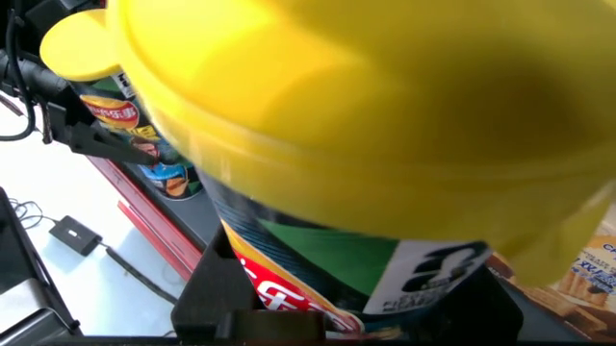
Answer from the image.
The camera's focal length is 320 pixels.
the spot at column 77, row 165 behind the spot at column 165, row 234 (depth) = 1.12 meters
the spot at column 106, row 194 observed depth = 1.42 meters
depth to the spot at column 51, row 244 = 1.29 meters
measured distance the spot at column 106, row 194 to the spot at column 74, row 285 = 0.40 meters
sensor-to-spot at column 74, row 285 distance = 1.20 meters
